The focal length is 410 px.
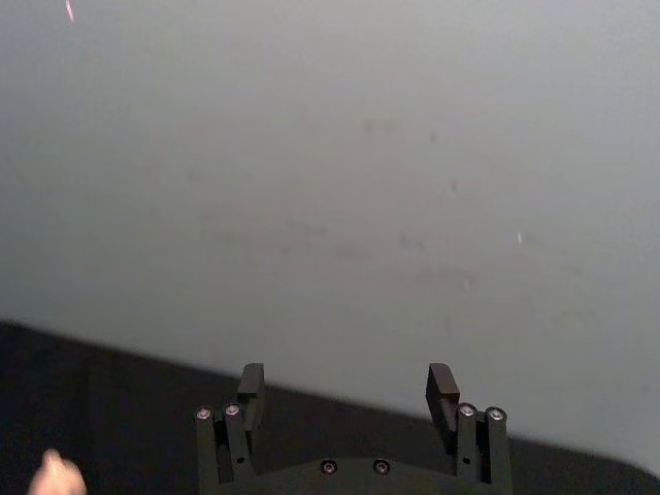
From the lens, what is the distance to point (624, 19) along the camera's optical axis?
301 millimetres

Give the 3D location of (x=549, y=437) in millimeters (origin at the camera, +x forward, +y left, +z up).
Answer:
(415, -228, -196)

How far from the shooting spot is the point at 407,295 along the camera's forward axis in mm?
398

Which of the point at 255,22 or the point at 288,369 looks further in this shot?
the point at 288,369

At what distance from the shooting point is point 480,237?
1.208 ft

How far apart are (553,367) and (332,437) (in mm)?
224

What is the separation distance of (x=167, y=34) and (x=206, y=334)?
1.004 feet

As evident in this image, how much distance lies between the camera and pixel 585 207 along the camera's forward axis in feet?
1.128

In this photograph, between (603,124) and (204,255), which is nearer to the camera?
(603,124)

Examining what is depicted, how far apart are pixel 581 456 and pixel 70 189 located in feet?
1.947

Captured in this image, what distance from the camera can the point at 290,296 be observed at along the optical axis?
1.386ft

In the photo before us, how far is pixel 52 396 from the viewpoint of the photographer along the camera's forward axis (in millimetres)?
391

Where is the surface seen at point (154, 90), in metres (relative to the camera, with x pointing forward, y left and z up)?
(0.386, 0.166, 0.151)

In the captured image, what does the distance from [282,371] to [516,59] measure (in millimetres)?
375

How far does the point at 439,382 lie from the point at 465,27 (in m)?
0.291

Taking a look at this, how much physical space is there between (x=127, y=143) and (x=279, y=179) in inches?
6.42

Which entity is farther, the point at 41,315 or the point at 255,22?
the point at 41,315

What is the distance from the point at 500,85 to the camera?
1.079 ft

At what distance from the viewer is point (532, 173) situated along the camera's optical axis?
1.128 feet

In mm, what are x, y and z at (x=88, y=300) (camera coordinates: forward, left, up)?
(474, 282, -62)

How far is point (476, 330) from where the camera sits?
0.395 metres
